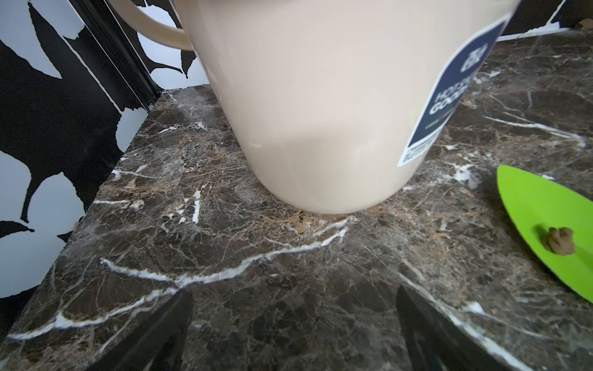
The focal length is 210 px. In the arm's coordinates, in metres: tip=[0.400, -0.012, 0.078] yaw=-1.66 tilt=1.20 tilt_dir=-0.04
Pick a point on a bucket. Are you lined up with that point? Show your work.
Bucket: pixel (321, 112)
Going straight down, the gripper lands at: (302, 324)
Offset right in the picture ≈ 0.020 m
Offset up in the picture ≈ 0.058 m
Picture right, in the arm's axes = (cos(yaw), sin(yaw)) = (cos(-1.66), sin(-1.66)) = (-0.089, -0.996)
Picture up, in the arm's axes = (-sin(yaw), cos(yaw)) = (0.996, -0.089)
Move = offset right · picture right + offset up · picture up = 0.020 · (-0.089, -0.996) + 0.058 · (0.996, -0.089) = (0.056, -0.025) m
New position = tip + move = (0.400, -0.012) + (0.056, -0.025) = (0.456, -0.037) m
Length of the move = √(0.056² + (-0.025)²) = 0.061 m
Lined up (within 0.02 m)? 0.061 ≥ 0.02, so no
